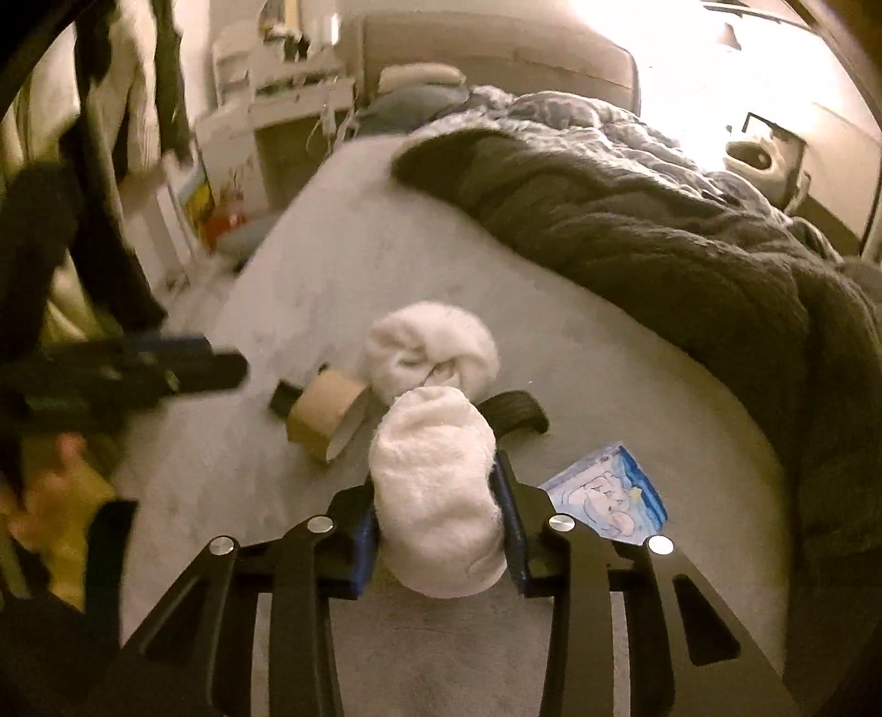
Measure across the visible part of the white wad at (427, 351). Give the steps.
Real size ≈ 7.2 cm
Endpoints: (363, 354), (497, 348)
Size in pixels = √((497 - 363)² + (354 - 348)²) = 134 px
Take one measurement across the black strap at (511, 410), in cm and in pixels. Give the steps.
Real size ≈ 2.1 cm
Endpoints: (508, 391), (516, 431)
Size in pixels = √((516 - 508)² + (431 - 391)²) = 41 px
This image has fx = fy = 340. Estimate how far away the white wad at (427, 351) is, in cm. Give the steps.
Distance from the camera = focal length × real size / size in pixels = 340 × 7.2 / 134 = 18.3 cm
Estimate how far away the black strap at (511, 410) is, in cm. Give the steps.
Distance from the camera = focal length × real size / size in pixels = 340 × 2.1 / 41 = 17.4 cm
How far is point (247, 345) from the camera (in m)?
0.23
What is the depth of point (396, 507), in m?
0.09
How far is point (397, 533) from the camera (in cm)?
8.7
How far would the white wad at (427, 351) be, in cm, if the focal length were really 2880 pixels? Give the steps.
Distance from the camera = focal length × real size / size in pixels = 2880 × 7.2 / 134 = 154.7 cm
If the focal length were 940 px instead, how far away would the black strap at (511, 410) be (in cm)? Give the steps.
Distance from the camera = focal length × real size / size in pixels = 940 × 2.1 / 41 = 48.1 cm
